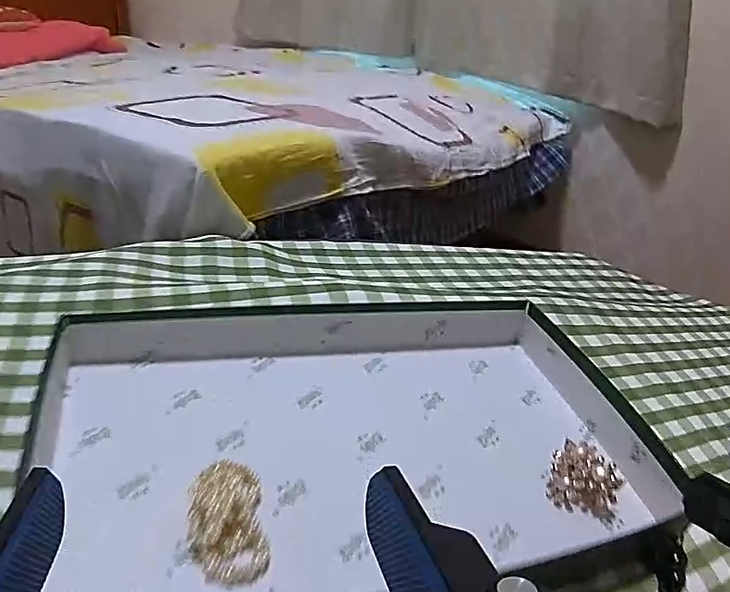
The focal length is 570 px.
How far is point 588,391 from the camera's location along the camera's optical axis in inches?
13.91

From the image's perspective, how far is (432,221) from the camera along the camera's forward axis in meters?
1.044

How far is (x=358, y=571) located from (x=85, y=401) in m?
0.182

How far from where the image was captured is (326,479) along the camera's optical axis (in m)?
0.276

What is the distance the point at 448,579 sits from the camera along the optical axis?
81mm

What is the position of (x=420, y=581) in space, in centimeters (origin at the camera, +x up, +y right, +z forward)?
(-4.7, 1.2, 8.7)

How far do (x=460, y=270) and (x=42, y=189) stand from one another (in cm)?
56.0

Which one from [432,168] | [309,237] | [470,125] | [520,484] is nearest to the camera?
[520,484]

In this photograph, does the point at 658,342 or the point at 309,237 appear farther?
the point at 309,237

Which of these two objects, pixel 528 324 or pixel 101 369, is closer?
pixel 101 369

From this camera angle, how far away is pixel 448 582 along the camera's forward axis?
0.265 ft

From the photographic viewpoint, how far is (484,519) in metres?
0.270

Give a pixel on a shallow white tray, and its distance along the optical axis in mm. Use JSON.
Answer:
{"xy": [432, 402], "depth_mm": 348}

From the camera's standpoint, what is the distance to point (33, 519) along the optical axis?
0.272 ft

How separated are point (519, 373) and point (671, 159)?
150.2 cm

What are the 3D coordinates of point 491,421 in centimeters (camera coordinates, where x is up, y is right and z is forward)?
(-7.5, 8.0, 34.0)

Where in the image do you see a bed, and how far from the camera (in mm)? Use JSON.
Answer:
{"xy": [198, 138], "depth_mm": 607}

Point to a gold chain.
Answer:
(228,521)

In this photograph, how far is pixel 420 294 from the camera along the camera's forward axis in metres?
0.457

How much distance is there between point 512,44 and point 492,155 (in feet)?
2.024
